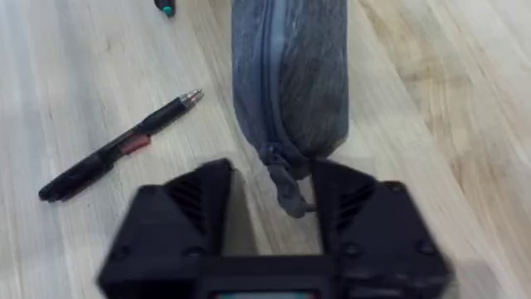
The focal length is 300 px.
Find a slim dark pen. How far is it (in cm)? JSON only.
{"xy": [76, 178], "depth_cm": 22.8}
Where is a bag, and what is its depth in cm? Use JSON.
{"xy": [290, 75], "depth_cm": 15.4}
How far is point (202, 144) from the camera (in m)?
0.23
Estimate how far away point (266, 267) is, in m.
0.10
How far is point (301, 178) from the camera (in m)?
0.22
